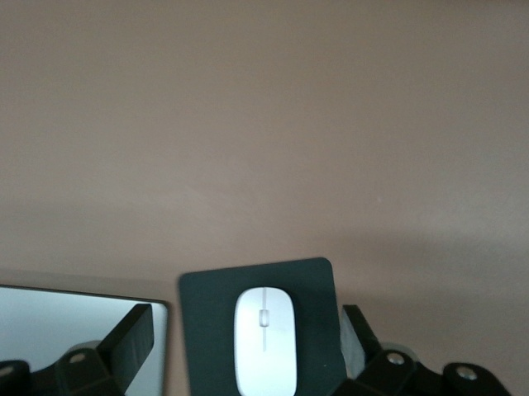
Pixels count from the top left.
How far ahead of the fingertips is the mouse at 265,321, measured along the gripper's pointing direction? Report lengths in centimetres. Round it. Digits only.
13

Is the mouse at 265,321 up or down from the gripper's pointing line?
down

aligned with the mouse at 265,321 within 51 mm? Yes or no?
no

